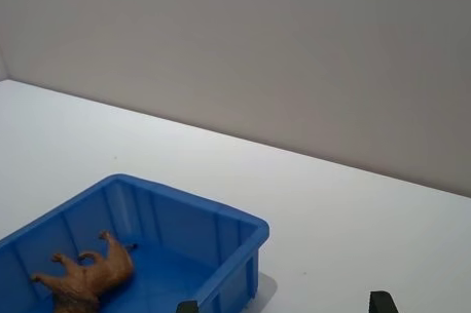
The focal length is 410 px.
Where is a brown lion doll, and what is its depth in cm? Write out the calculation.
Location: (83, 282)
Edges: (54, 301), (132, 265)
Size in the image = sqrt((132 - 54)^2 + (301 - 265)^2) = 86 px
Actual size ≈ 6.9 cm
Distance = focal length * actual size / size in the image = 410 * 6.9 / 86 = 32.9 cm
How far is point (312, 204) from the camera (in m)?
0.477
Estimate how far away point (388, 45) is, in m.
0.457
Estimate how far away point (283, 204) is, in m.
0.477
